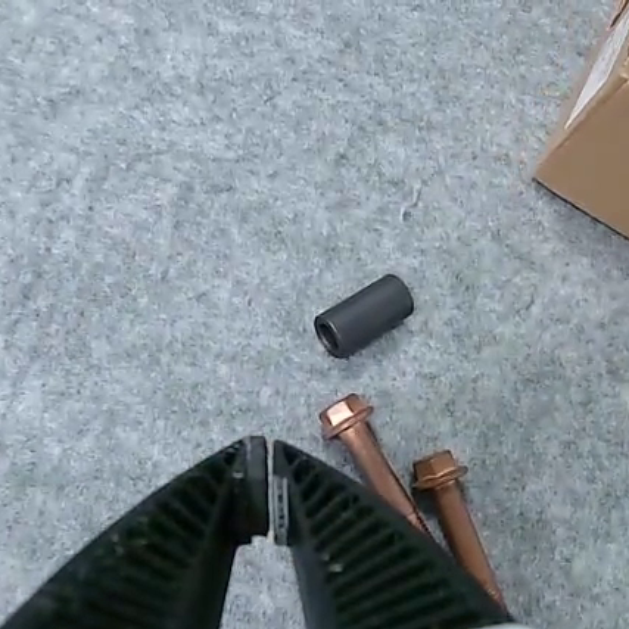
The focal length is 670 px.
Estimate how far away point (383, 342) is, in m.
0.252
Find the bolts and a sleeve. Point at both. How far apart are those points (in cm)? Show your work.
Bolts: at (373, 458), depth ≈ 21.6 cm
Sleeve: at (363, 314), depth ≈ 23.3 cm
Offset in the image plane ≈ 4.7 cm
Depth offset = 23.3 - 21.6 = 1.7 cm
Distance = √(offset in the image plane² + depth offset²) = √(4.7² + 1.7²) = 5.0 cm
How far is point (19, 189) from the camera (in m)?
0.251
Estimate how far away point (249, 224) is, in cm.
25.9
